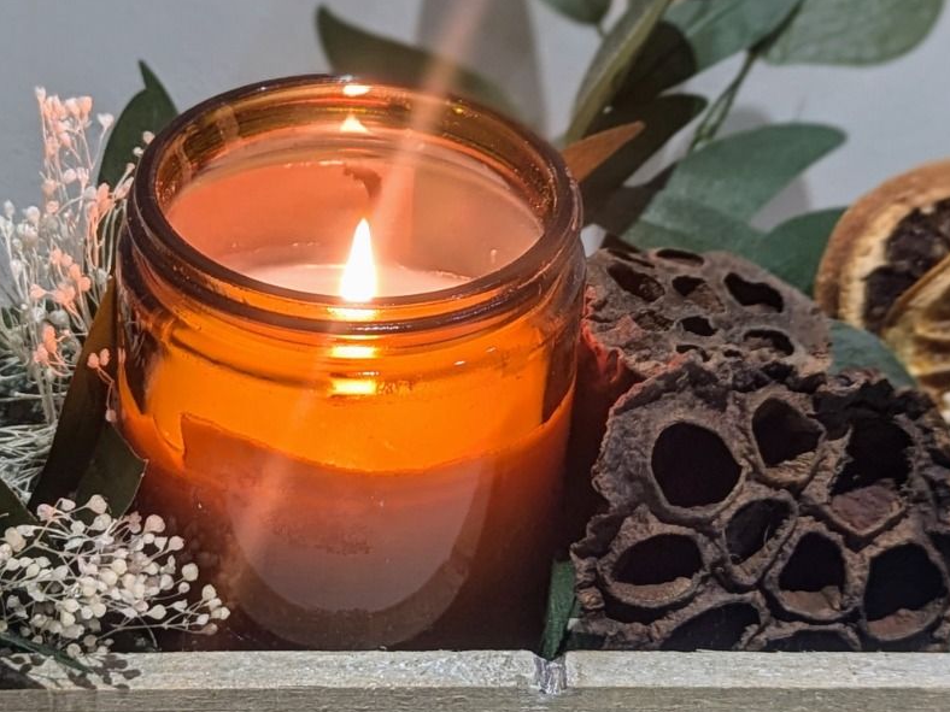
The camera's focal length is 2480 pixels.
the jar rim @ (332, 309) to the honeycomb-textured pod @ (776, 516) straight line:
8.1 centimeters
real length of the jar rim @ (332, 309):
6.6 centimeters
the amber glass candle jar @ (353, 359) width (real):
7.0 centimeters
